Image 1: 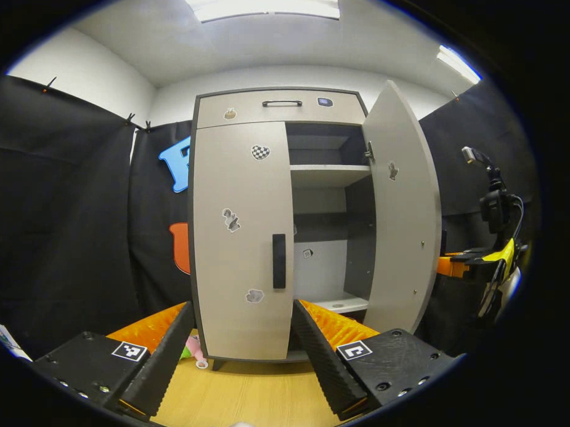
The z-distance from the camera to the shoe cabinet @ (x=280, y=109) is 0.481 m.
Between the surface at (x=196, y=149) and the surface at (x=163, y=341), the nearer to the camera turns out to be the surface at (x=163, y=341).
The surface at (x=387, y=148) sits 0.394 m from the camera.
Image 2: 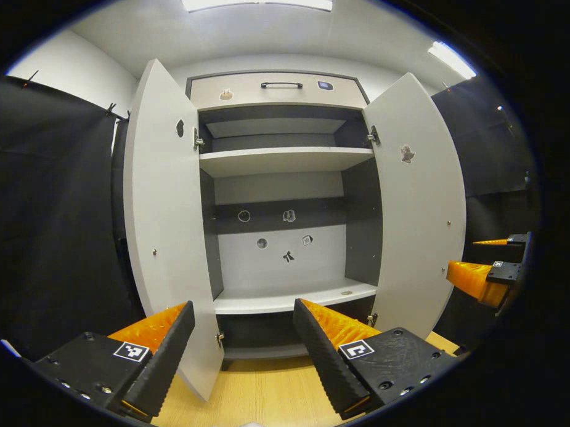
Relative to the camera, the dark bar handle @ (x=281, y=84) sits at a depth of 0.406 m.
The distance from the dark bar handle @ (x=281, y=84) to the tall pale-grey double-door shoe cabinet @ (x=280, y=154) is 0.225 m.
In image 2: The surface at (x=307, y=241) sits 0.686 m from the camera.
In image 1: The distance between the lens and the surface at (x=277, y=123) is 0.475 m.
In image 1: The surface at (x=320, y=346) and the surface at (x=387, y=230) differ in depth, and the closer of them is the surface at (x=320, y=346).
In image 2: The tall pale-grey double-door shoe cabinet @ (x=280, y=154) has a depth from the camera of 0.434 m.
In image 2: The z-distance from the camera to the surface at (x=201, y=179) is 0.462 m.
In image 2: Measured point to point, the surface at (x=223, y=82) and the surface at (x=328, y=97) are 0.271 m apart.
